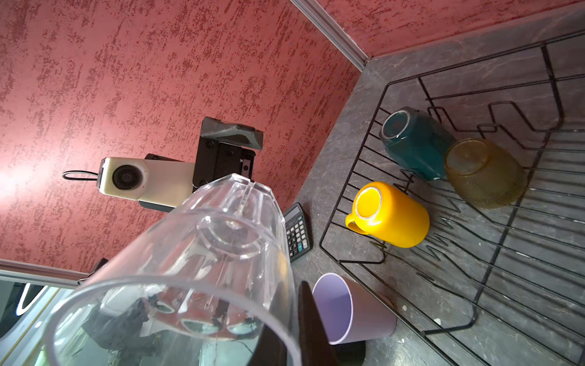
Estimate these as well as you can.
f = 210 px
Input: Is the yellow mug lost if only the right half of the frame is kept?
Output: no
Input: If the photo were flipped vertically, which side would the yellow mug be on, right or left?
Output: right
